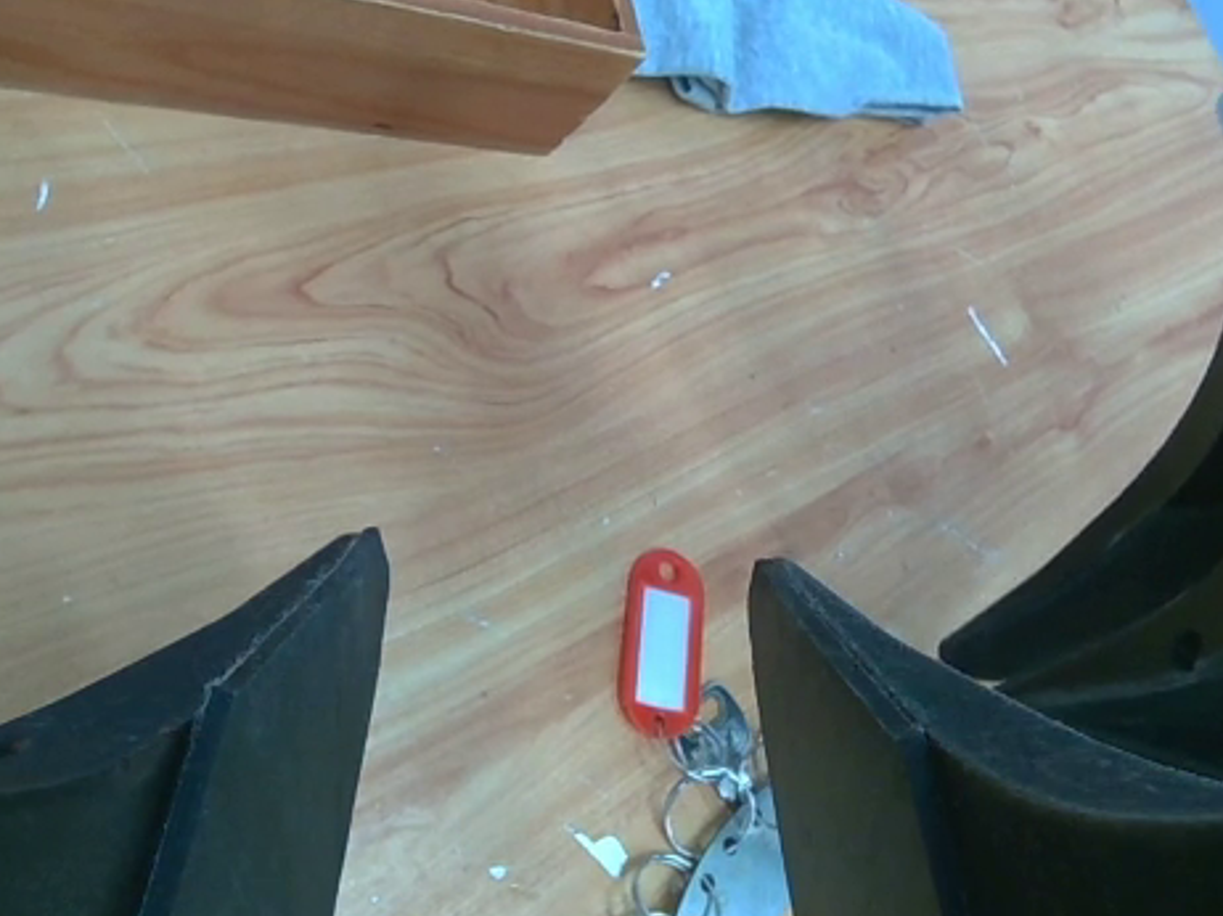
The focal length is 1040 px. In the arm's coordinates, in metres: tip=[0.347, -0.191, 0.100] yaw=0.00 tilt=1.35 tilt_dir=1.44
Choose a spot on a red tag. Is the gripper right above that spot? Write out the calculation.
Red tag: at (665, 589)
Spot straight below the gripper: (350, 679)
Gap right in the image ≈ 0.081 m
Gap up in the image ≈ 0.034 m
Image right, in the arm's axes = (cos(yaw), sin(yaw)) = (cos(0.00), sin(0.00)) = (1.000, 0.000)
Image up, in the arm's axes = (-sin(yaw), cos(yaw)) = (0.000, 1.000)
Move = gap right · image right + gap up · image up = 0.081 · (1.000, 0.000) + 0.034 · (0.000, 1.000) = (0.081, 0.034) m
Target = tip + move = (0.347, -0.191) + (0.081, 0.034) = (0.428, -0.157) m
Distance to move = √(0.081² + 0.034²) = 0.088 m
Lined up (within 0.02 m)? 0.088 ≥ 0.02, so no
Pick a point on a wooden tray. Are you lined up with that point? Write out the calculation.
Wooden tray: at (395, 22)
Spot straight below the gripper: (350, 679)
Gap right in the image ≈ -0.023 m (as if seen from straight overhead; perspective puts the point's pixel right of the landing spot)
Gap up in the image ≈ 0.132 m
Image right, in the arm's axes = (cos(yaw), sin(yaw)) = (cos(0.00), sin(0.00)) = (1.000, 0.000)
Image up, in the arm's axes = (-sin(yaw), cos(yaw)) = (0.000, 1.000)
Move = gap right · image right + gap up · image up = -0.023 · (1.000, 0.000) + 0.132 · (0.000, 1.000) = (-0.023, 0.132) m
Target = tip + move = (0.347, -0.191) + (-0.023, 0.132) = (0.324, -0.059) m
Distance to move = √((-0.023)² + 0.132²) = 0.134 m
Lined up (within 0.02 m)? 0.134 ≥ 0.02, so no
